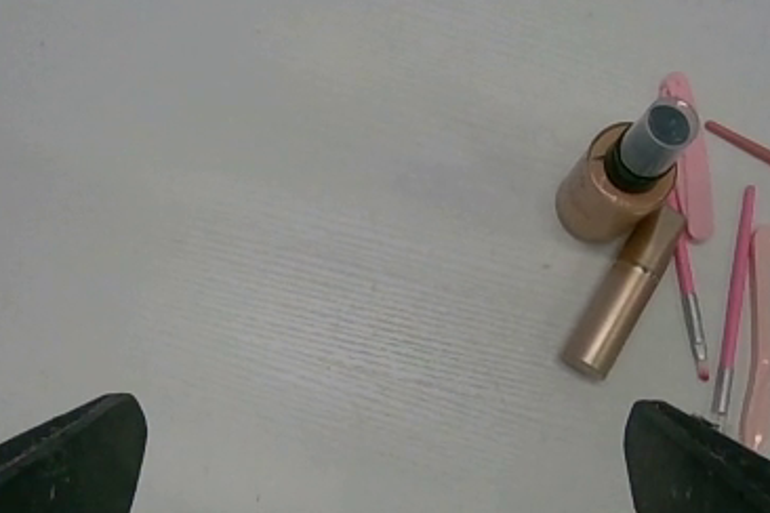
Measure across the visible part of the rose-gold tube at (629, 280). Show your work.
Real size ≈ 7.9 cm
Edge pixels: (580, 370), (670, 209)
Size in the image = √((670 - 580)² + (370 - 209)²) = 184 px
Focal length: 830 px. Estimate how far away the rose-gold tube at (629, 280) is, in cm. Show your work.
Distance from the camera = focal length × real size / size in the image = 830 × 7.9 / 184 = 35.6 cm
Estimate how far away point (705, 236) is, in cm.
36.2
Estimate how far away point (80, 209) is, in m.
0.349
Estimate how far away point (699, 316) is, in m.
0.358
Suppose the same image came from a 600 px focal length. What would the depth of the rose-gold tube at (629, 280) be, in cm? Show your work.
Distance from the camera = focal length × real size / size in the image = 600 × 7.9 / 184 = 25.8 cm
